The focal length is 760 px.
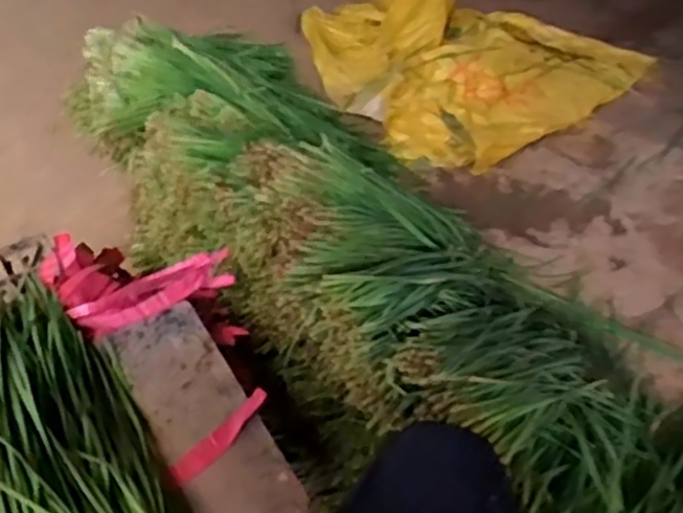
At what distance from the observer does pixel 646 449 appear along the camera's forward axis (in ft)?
3.178

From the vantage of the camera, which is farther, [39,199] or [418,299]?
[39,199]

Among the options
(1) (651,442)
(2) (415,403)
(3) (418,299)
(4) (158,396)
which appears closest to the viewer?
(4) (158,396)

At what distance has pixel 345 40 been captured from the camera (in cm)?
192.9

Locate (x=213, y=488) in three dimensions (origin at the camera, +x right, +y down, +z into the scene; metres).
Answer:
(-0.106, 0.192, 0.641)

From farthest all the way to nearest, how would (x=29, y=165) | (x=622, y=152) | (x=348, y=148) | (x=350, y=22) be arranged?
1. (x=350, y=22)
2. (x=622, y=152)
3. (x=29, y=165)
4. (x=348, y=148)

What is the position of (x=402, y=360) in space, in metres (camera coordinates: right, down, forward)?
(0.060, 0.103, 0.780)

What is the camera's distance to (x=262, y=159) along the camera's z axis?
882 mm

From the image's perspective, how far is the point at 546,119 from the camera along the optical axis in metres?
1.615

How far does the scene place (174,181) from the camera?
36.16 inches

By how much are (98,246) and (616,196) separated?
3.107 feet

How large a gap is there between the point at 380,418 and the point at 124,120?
0.650 m

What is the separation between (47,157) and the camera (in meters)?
1.453

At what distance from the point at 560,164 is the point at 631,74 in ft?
1.376

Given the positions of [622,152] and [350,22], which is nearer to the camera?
[622,152]

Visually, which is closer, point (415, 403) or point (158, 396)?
point (158, 396)

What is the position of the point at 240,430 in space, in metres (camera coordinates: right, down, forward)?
(-0.091, 0.154, 0.684)

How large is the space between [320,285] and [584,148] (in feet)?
3.208

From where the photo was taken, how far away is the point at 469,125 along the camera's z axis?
4.906ft

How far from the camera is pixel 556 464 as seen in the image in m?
0.851

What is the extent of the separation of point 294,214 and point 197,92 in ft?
1.386

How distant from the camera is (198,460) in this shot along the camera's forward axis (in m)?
0.659

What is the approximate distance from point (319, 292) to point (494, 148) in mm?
837
